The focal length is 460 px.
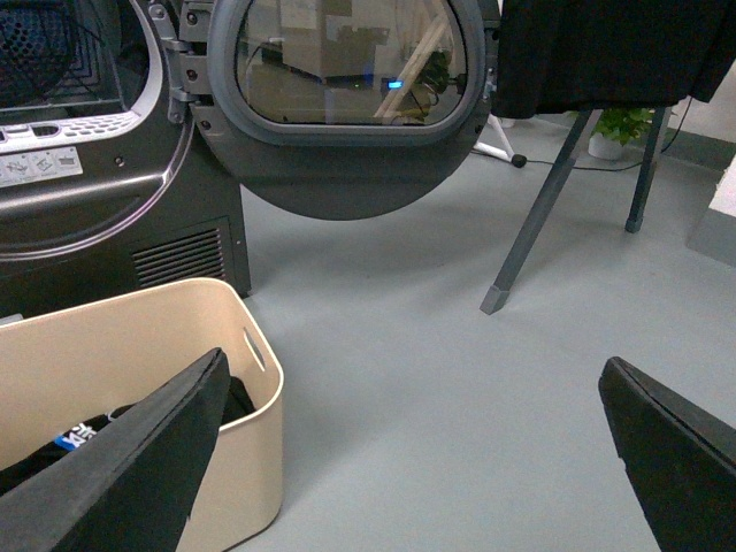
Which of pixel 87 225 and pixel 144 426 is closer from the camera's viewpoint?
pixel 144 426

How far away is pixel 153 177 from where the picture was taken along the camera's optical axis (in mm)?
744

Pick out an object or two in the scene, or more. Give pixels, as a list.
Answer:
- beige hamper (139, 381)

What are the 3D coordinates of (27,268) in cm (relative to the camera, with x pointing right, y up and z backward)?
(-51.4, 2.1, -68.6)

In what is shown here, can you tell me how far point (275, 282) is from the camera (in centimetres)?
109.2

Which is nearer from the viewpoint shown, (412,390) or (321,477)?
(321,477)

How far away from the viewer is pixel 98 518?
0.196 feet

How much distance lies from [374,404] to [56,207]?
585 millimetres

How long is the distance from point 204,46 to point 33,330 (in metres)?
0.445

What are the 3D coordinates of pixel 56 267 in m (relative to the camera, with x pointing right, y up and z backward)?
(-0.489, 0.024, -0.716)

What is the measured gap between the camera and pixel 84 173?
0.702 meters

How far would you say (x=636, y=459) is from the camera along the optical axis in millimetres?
88

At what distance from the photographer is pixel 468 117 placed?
2.575 feet

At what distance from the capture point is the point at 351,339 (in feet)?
3.013

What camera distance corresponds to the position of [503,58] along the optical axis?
2.446 feet

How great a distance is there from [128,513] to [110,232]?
2.592ft

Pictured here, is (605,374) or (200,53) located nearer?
(605,374)

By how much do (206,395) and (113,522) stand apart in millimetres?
28
